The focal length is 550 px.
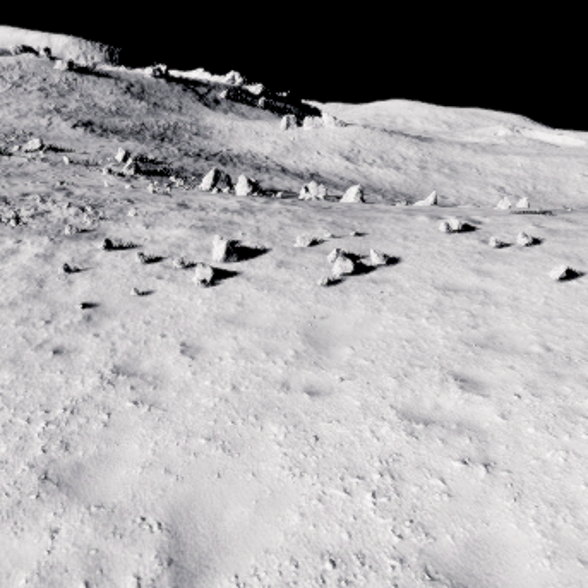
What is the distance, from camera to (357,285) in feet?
35.5

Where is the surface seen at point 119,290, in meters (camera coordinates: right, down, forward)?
(-3.55, -0.07, 11.11)

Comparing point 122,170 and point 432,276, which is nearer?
point 432,276

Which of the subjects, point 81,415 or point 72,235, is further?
point 72,235

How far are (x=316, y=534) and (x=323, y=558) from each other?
278mm

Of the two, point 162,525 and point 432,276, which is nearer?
point 162,525

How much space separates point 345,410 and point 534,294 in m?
4.85

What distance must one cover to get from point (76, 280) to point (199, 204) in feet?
33.4

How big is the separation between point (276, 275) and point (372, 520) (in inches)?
268

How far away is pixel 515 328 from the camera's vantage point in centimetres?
869

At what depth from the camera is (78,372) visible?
7995mm

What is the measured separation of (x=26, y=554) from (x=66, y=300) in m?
6.23

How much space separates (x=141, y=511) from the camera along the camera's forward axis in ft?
18.3

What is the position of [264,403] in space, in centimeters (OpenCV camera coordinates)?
(-38, 144, 719)

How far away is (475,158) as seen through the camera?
78.6 meters

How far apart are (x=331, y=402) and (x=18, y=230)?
41.4ft

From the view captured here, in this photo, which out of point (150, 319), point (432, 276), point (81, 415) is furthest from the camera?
point (432, 276)

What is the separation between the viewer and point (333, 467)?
6.08 metres

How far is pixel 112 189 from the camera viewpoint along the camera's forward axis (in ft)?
89.7

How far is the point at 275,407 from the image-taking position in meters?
7.10

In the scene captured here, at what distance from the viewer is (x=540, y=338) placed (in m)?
8.32

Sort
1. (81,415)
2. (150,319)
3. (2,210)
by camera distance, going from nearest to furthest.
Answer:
(81,415) < (150,319) < (2,210)

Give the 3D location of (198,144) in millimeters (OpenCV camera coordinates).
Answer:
(-12978, -20151, 74087)
